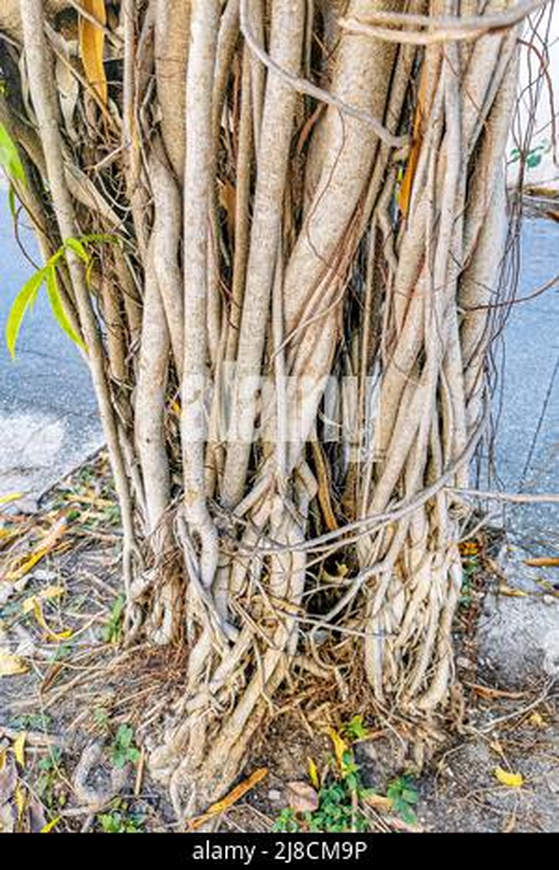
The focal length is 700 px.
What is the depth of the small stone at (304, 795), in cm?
114.5
